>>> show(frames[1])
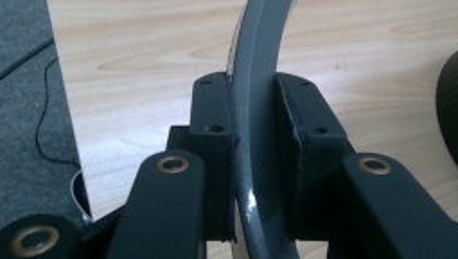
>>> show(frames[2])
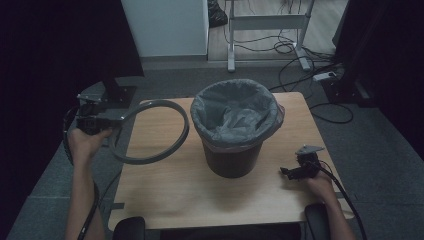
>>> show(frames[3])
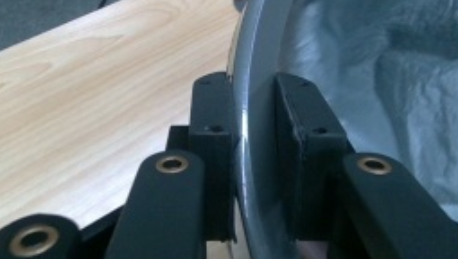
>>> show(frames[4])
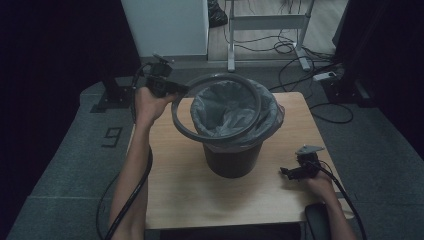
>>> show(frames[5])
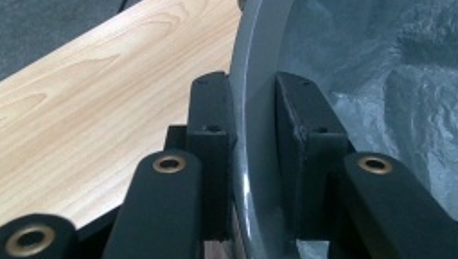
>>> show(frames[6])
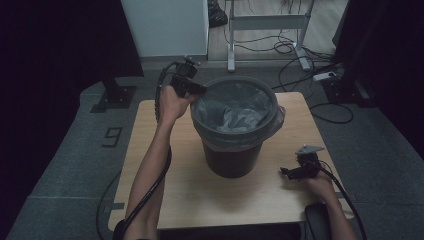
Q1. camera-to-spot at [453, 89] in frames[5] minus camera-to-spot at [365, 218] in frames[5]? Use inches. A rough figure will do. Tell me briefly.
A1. 5 inches more distance.

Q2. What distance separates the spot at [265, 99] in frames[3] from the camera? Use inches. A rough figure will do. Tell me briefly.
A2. Somewhere near 4 inches.

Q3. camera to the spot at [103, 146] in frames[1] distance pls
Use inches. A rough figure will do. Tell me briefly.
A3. 11 inches, roughly.

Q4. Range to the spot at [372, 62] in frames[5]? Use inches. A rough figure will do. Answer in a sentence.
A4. The camera is 8 inches from the spot at [372, 62] in frames[5].

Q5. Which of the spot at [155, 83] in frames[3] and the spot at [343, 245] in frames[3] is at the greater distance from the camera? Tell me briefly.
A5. the spot at [155, 83] in frames[3]

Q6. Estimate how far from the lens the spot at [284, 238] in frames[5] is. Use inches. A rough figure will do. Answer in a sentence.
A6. It's 3 inches away.

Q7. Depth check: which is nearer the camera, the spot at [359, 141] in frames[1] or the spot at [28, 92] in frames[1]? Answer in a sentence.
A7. The spot at [359, 141] in frames[1] sits closer.

